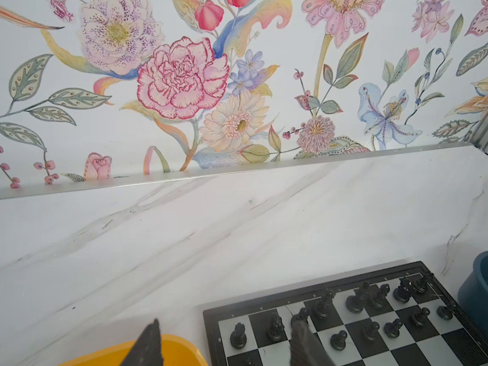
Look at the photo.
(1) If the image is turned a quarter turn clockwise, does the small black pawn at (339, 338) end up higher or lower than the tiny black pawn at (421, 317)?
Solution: higher
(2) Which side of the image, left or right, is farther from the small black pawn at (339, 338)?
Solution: left
